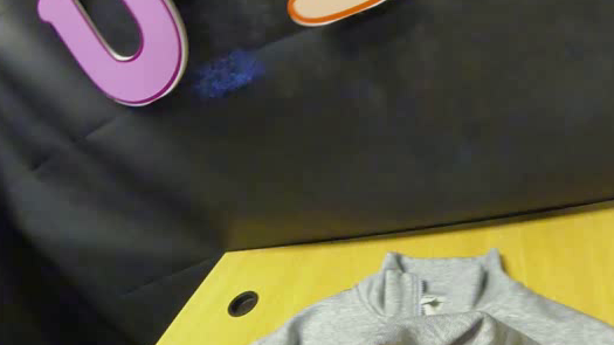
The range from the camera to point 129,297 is 75.4 cm.
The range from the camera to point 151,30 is 43.7 cm.
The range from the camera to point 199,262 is 70.1 cm.
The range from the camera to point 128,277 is 72.4 cm.
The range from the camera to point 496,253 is 39.1 cm.
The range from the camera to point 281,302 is 51.5 cm.
